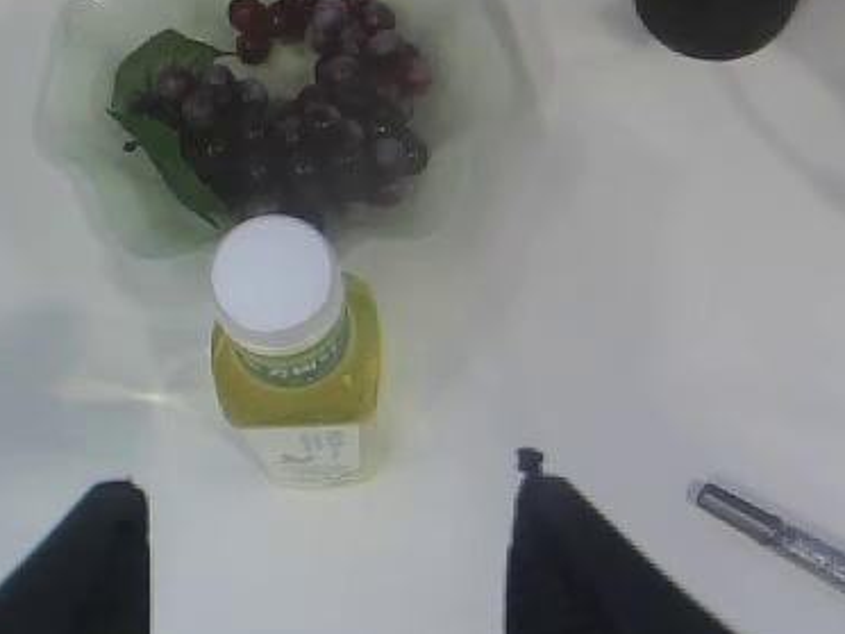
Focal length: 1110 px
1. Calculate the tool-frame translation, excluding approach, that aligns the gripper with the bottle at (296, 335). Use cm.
0.7 left, then 6.6 down
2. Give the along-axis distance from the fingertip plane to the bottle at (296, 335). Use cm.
20.2
